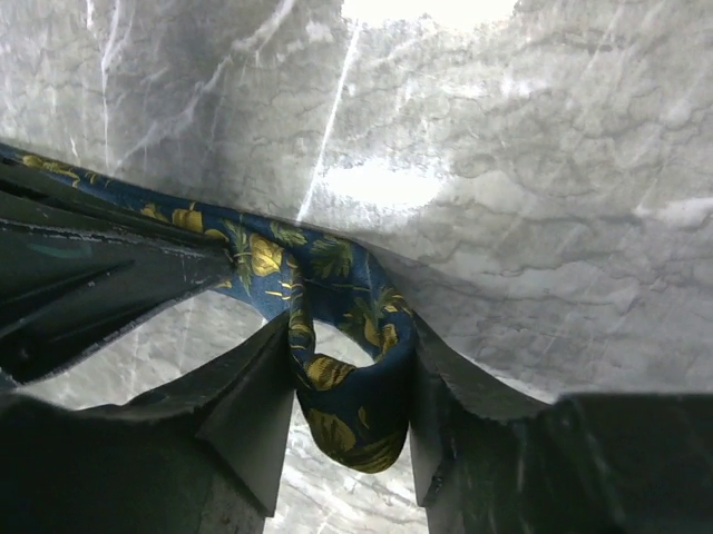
Depth check: which is nearer the camera, pixel column 549, row 155 or pixel column 139, row 156?
Pixel column 549, row 155
Tell me by how much pixel column 290, row 401 is farther from the camera than pixel column 115, row 423. No need to be exact.
About 8 cm
Distance of pixel column 658, row 236 from camera < 7.2 cm?
No
Of the two, pixel column 428, row 109 and pixel column 67, row 62, which one is farther back?
Pixel column 67, row 62
Estimate the distance that separates pixel column 139, row 156 and pixel column 428, row 109. No need to be exact.
About 13 cm
